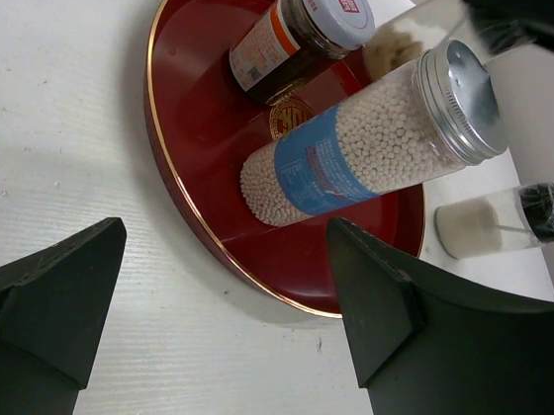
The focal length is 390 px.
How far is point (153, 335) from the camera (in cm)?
20.7
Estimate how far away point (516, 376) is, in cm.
5.4
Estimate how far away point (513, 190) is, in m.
0.389
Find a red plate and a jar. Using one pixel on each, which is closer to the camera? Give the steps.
Red plate: pixel (205, 125), depth: about 27.1 cm
Jar: pixel (319, 20), depth: about 23.5 cm
Compare the depths: 23.5 < 27.1
Answer: jar
